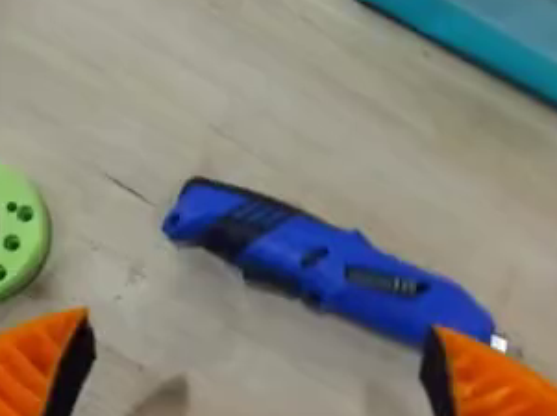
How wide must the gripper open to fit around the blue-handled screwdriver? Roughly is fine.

5 cm

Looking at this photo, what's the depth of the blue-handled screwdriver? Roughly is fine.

39 cm

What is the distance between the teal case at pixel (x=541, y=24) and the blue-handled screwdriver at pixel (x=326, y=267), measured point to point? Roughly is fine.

22 cm

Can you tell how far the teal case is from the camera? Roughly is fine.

44 cm

